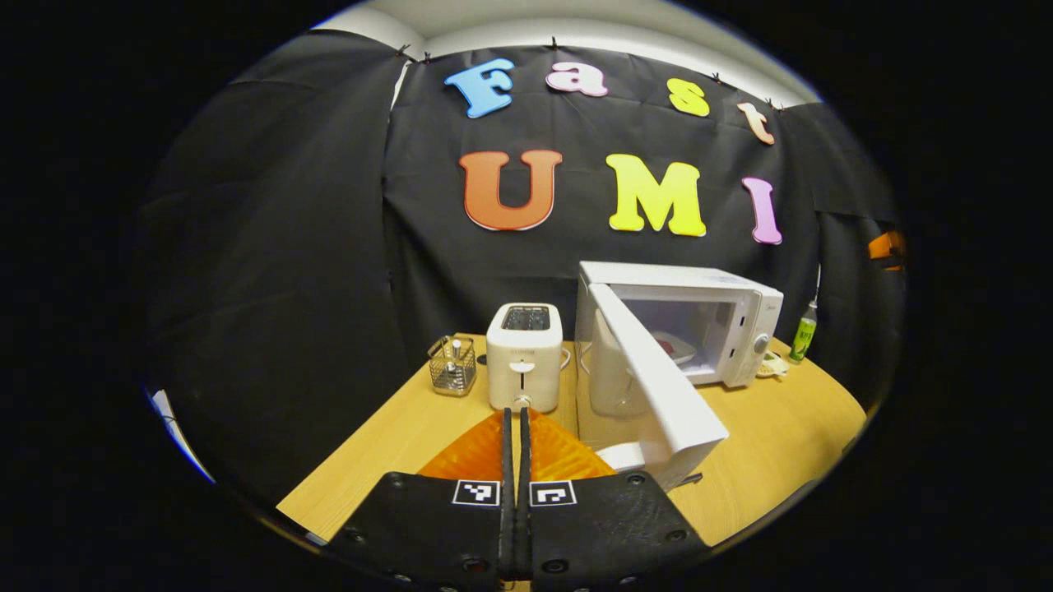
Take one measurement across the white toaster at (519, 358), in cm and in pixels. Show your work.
Actual size ≈ 10.5 cm
Edges: (487, 358), (560, 358)
Size in the image = 560 − 487 = 73 px
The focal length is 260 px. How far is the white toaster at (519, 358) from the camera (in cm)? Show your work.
Distance = focal length × actual size / size in the image = 260 × 10.5 / 73 = 37.4 cm
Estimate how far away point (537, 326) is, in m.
0.412
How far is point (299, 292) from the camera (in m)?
0.464
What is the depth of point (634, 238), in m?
0.708
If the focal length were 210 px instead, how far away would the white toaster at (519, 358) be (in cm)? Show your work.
Distance = focal length × actual size / size in the image = 210 × 10.5 / 73 = 30.2 cm
